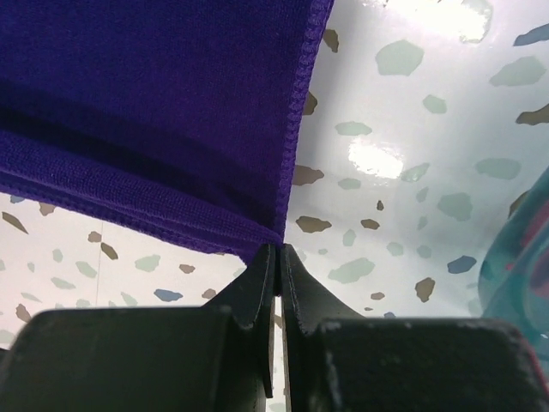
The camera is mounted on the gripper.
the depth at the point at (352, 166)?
0.171 metres
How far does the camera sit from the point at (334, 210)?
0.185 metres
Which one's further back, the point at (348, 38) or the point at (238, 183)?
the point at (238, 183)
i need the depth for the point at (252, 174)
0.169 metres
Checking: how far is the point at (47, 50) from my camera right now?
0.153 metres
